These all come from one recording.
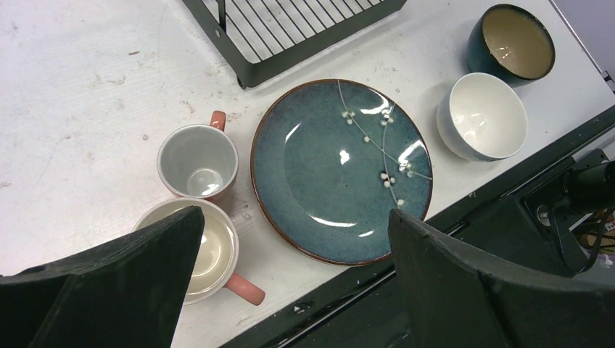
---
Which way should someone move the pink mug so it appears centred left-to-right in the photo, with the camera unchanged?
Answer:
Right.
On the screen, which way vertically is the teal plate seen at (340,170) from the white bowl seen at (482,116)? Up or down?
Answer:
Down.
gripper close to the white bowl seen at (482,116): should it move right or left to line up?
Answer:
Right.
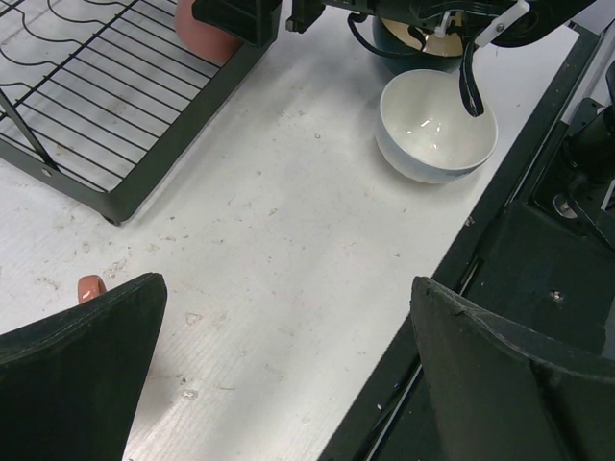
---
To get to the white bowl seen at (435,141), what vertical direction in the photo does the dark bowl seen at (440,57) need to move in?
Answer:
Down.
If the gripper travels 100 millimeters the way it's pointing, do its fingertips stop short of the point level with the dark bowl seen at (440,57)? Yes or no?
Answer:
Yes.
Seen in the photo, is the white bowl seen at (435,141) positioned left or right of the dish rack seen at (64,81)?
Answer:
Right.
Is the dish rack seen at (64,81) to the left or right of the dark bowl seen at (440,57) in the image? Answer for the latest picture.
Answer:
Left.
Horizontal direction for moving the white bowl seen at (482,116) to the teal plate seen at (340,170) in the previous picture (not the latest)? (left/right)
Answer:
Left.
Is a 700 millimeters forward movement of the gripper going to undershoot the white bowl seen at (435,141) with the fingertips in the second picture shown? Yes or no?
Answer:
No.
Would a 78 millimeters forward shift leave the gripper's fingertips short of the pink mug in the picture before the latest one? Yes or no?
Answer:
Yes.
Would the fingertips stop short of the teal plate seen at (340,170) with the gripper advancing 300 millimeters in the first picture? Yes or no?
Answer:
No.
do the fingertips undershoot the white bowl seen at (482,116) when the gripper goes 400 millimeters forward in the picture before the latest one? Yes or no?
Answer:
No.
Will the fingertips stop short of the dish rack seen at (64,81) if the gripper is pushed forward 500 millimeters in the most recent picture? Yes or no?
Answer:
No.
